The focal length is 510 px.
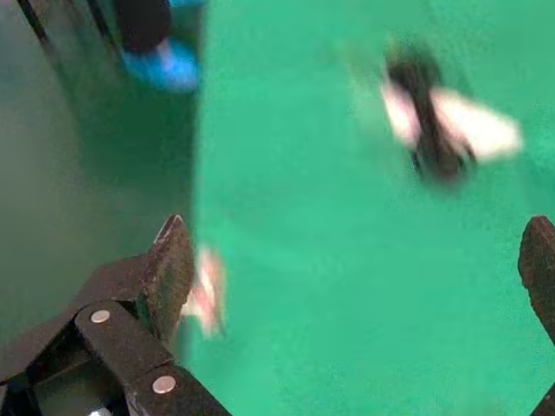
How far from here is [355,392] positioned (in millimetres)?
392

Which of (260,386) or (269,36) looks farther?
(269,36)

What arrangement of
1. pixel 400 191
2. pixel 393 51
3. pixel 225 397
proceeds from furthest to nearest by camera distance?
pixel 393 51 > pixel 400 191 > pixel 225 397

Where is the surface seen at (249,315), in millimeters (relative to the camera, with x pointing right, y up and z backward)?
(-22, -91, -433)

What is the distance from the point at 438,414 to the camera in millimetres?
378

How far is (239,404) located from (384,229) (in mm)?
200

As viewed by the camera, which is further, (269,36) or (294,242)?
(269,36)

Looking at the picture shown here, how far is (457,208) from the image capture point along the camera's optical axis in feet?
1.577

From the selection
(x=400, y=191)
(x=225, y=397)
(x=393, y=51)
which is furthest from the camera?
(x=393, y=51)

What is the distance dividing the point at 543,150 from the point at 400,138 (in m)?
0.153

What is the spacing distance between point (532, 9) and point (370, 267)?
46.5 centimetres

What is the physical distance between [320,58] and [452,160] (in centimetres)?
21.0

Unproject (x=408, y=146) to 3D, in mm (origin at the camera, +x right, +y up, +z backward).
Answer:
(140, 65, -526)

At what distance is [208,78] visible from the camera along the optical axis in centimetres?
60.0

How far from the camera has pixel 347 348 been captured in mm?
412

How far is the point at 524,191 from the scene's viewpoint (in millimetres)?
488

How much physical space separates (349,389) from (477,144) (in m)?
0.294

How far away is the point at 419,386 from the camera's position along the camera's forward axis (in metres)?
0.391

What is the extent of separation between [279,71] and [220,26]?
11.7 centimetres

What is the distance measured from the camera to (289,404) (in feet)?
1.280

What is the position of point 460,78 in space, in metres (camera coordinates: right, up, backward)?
(0.218, 0.154, -0.583)

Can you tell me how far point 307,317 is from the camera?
1.406 ft

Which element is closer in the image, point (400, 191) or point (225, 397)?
point (225, 397)
